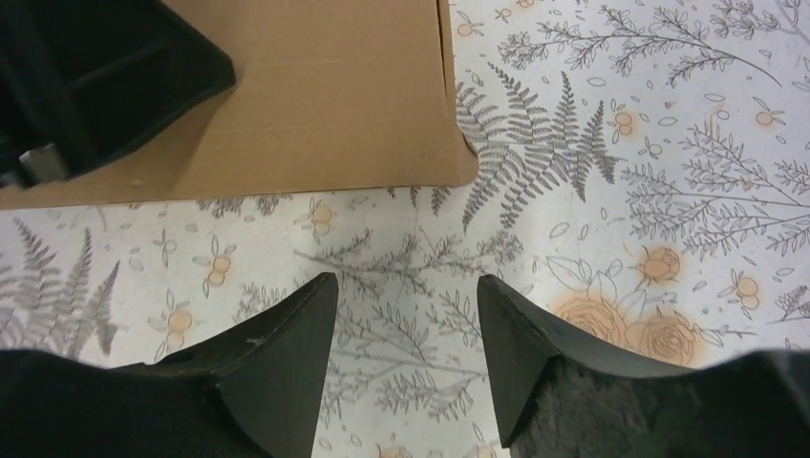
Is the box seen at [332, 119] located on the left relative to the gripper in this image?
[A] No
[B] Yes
B
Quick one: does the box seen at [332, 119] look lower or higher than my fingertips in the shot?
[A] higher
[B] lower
A
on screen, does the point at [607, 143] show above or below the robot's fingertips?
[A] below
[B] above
B
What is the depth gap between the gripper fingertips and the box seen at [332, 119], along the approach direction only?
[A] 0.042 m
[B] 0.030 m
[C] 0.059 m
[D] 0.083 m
D
